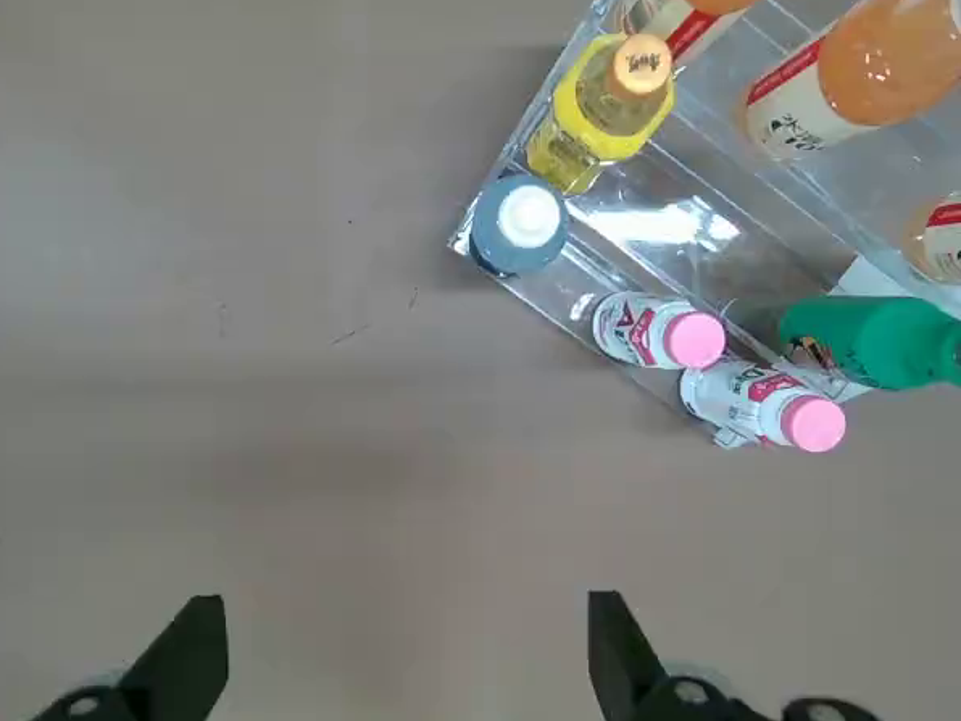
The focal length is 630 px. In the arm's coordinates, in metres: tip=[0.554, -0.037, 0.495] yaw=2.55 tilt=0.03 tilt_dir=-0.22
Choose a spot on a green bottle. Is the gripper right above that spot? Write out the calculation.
Green bottle: at (876, 342)
Where the gripper would land: (453, 371)
Error right in the picture ≈ 0.287 m
Error up in the picture ≈ 0.043 m
Picture right, in the arm's axes = (cos(yaw), sin(yaw)) = (cos(2.55), sin(2.55)) = (-0.830, 0.558)
Picture up, in the arm's axes = (-sin(yaw), cos(yaw)) = (-0.558, -0.830)
Move = error right · picture right + error up · picture up = 0.287 · (-0.830, 0.558) + 0.043 · (-0.558, -0.830) = (-0.262, 0.124) m
New position = tip + move = (0.554, -0.037) + (-0.262, 0.124) = (0.292, 0.087) m
Distance to move = √((-0.262)² + 0.124²) = 0.290 m
Lined up (within 0.02 m)? 0.290 ≥ 0.02, so no
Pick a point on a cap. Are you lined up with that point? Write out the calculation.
Cap: at (811, 420)
Where the gripper would land: (453, 371)
Error right in the picture ≈ 0.259 m
Error up in the picture ≈ -0.014 m
Picture right, in the arm's axes = (cos(yaw), sin(yaw)) = (cos(2.55), sin(2.55)) = (-0.830, 0.558)
Picture up, in the arm's axes = (-sin(yaw), cos(yaw)) = (-0.558, -0.830)
Move = error right · picture right + error up · picture up = 0.259 · (-0.830, 0.558) + (-0.014) · (-0.558, -0.830) = (-0.207, 0.156) m
New position = tip + move = (0.554, -0.037) + (-0.207, 0.156) = (0.347, 0.119) m
Distance to move = √((-0.207)² + 0.156²) = 0.259 m
Lined up (within 0.02 m)? 0.259 ≥ 0.02, so no
